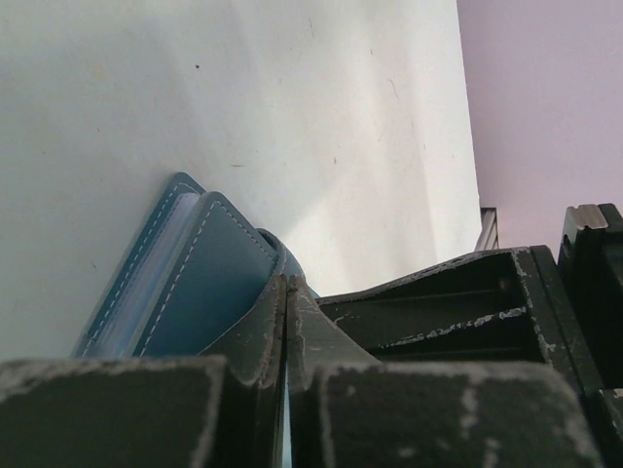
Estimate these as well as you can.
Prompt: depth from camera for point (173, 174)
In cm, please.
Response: 13.7 cm

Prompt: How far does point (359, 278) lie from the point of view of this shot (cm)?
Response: 25.5 cm

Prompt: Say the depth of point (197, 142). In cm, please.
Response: 14.5 cm

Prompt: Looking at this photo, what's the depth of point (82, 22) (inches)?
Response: 4.3 in

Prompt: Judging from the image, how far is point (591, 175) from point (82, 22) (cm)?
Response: 57.8 cm

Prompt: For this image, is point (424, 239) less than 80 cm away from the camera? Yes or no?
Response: Yes

